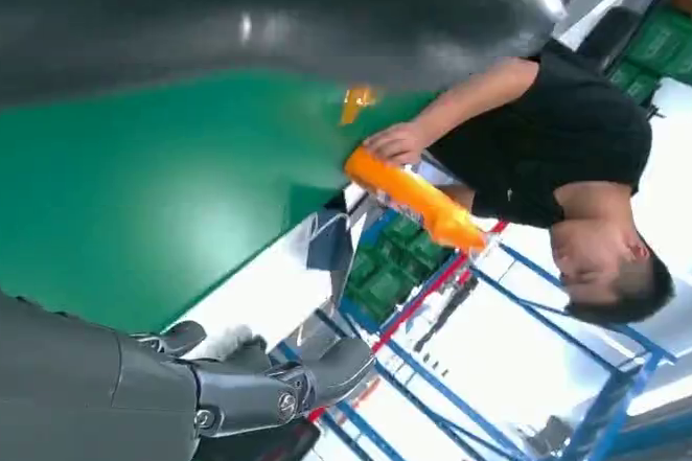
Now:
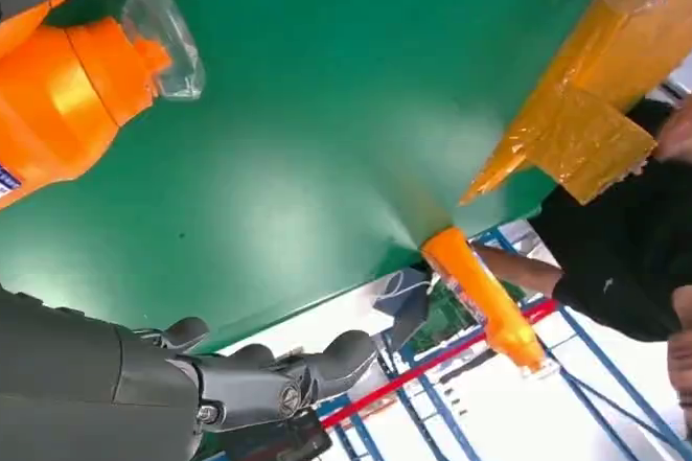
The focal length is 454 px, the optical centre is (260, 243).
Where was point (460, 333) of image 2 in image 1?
[412, 294]
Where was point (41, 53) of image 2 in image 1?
out of view
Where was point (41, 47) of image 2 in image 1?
out of view
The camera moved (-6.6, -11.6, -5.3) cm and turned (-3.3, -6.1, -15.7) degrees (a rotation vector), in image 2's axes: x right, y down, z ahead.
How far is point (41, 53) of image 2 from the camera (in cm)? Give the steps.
Same point in image 1: out of view, so can't triangulate
Depth: about 19.2 cm
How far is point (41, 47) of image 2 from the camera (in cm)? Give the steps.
Same point in image 1: out of view, so can't triangulate
Depth: about 19.2 cm
